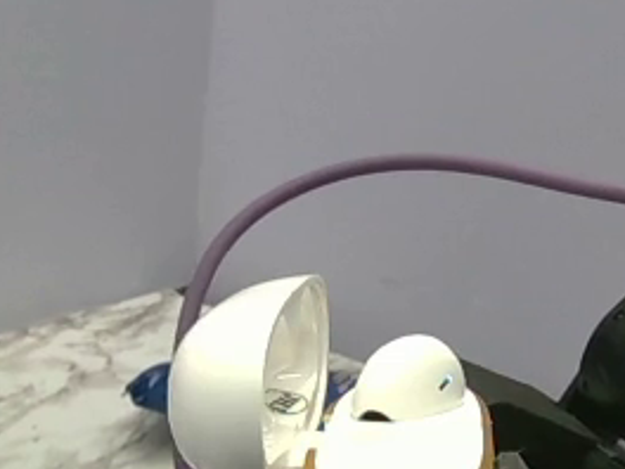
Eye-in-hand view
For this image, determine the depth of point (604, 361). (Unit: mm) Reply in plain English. Along the camera's viewing axis, point (604, 361) is 311 mm out.
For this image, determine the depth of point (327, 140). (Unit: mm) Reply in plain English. Along the camera's viewing axis, point (327, 140) is 977 mm out.
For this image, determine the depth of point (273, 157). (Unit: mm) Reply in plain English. Along the camera's viewing axis, point (273, 157) is 1025 mm out.
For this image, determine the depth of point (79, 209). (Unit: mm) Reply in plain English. Along the camera's viewing axis, point (79, 209) is 964 mm out.
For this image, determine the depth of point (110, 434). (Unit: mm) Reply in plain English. Along the camera's viewing axis, point (110, 434) is 740 mm out.
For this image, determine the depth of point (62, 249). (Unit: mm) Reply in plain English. Along the camera's viewing axis, point (62, 249) is 960 mm out.
